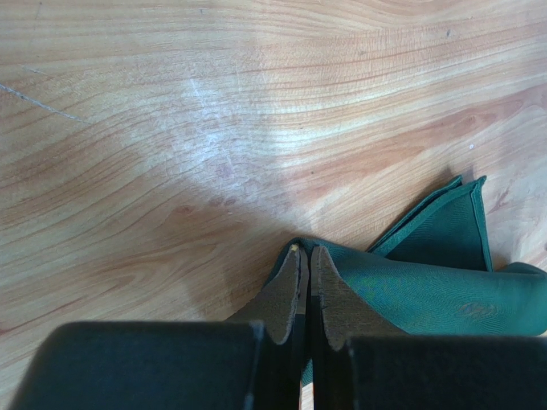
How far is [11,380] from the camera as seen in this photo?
0.380 feet

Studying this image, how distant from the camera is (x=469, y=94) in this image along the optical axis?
0.602 feet

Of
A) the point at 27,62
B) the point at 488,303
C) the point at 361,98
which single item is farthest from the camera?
the point at 488,303

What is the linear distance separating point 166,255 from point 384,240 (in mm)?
105

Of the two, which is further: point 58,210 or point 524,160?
point 524,160

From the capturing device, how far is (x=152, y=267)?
12.7 centimetres

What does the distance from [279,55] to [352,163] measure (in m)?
0.055

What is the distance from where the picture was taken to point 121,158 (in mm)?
113

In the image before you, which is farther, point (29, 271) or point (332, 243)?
point (332, 243)

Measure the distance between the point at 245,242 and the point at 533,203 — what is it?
0.770 feet

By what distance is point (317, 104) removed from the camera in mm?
140

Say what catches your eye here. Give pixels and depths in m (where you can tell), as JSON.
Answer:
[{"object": "roll", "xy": [456, 231], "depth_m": 0.207}, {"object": "cloth", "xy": [308, 249]}]

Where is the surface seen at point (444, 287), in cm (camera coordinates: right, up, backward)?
(8.5, -4.1, -17.5)

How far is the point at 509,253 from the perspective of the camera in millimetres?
260

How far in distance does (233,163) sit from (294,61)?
0.137 feet

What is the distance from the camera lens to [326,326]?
2.83 inches

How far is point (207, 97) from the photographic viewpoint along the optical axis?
0.119 metres

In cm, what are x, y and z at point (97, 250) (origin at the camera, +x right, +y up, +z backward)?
(-5.3, -1.4, -11.7)
